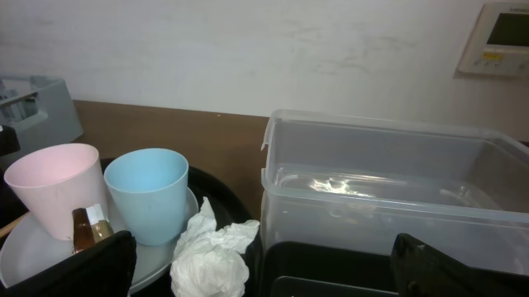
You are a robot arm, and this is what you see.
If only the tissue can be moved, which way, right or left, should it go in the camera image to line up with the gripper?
right
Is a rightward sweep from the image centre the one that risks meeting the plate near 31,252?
no
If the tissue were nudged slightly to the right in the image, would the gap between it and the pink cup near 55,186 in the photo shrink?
no
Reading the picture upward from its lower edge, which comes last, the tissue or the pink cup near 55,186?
the pink cup
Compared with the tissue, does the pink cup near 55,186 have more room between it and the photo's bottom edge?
yes
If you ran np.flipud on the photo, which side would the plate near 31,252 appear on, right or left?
left
